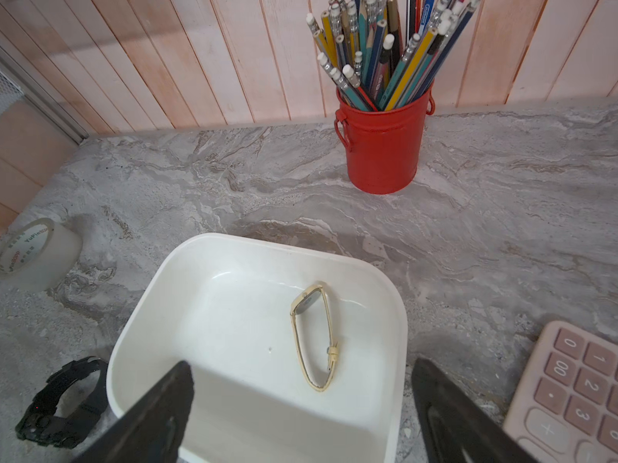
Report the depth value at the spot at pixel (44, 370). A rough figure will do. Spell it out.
Thirty-three centimetres.
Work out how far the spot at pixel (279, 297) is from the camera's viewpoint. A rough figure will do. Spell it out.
Twenty-nine centimetres.
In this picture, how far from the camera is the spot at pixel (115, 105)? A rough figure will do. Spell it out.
Fifty-five centimetres.
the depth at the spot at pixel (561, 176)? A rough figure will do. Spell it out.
Thirty centimetres.
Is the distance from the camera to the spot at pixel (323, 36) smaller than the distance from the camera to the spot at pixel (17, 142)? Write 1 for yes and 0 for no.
1
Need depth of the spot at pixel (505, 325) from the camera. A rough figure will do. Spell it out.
Twenty-four centimetres.
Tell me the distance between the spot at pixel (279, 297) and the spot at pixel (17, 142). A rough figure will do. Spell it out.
Sixty-seven centimetres.
